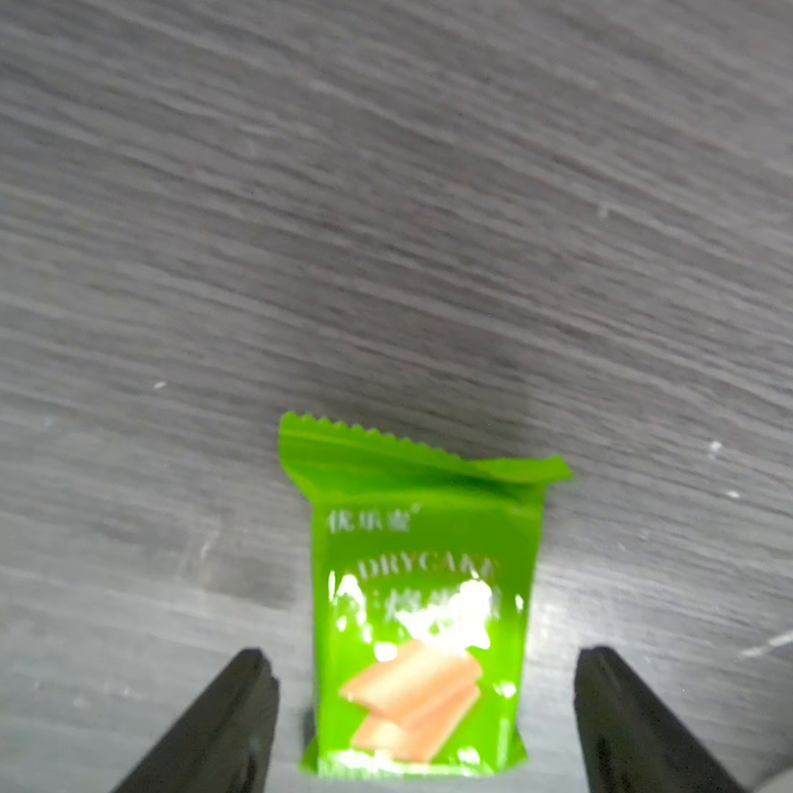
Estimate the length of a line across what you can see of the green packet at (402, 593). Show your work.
Actual size ≈ 6.9 cm
Edges: (373, 776), (426, 447)
Apparent size = √((426 - 373)² + (776 - 447)²) = 333 px
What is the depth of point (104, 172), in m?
0.083
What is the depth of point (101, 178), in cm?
8.3
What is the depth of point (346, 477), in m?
0.088
